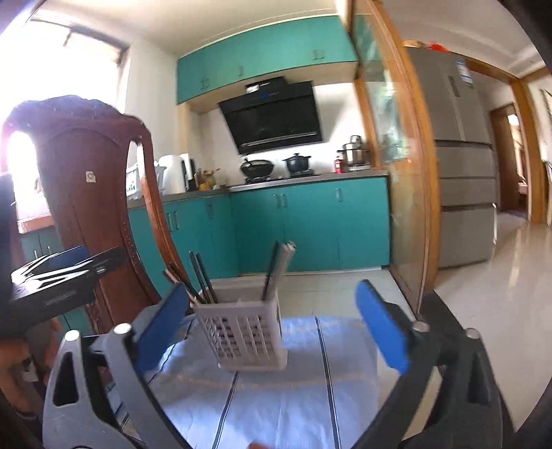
ok so the surface at (295, 337) and the surface at (374, 276), which one is further away from the camera in this shot The surface at (374, 276).
ok so the surface at (238, 158) and the surface at (165, 374), which one is further away from the camera in this shot The surface at (238, 158).
ok so the surface at (275, 189) and the surface at (403, 300), which one is further away from the camera in this shot The surface at (275, 189).
Find the depth of the surface at (448, 294). 97.0 cm.
